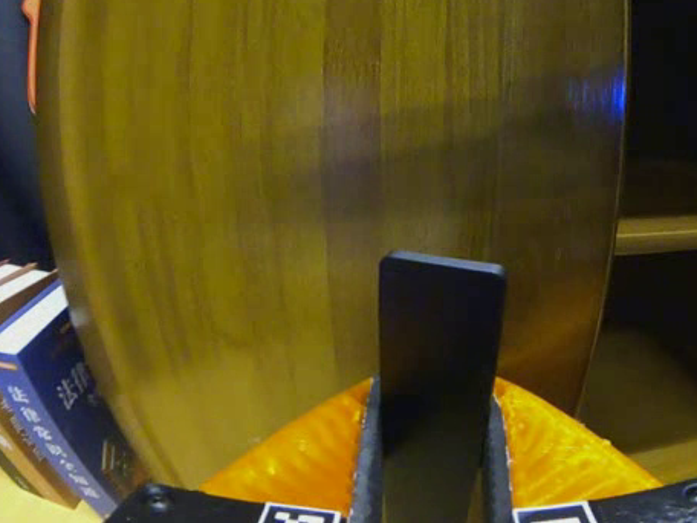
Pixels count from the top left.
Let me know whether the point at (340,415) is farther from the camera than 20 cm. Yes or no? No.
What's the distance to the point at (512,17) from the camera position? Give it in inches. 4.3 in.
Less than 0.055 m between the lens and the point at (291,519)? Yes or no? No.
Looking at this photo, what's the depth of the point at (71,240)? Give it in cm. 22.4 cm.
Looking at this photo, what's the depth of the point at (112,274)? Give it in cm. 22.2 cm.
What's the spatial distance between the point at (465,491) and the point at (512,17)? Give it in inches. 6.0 in.
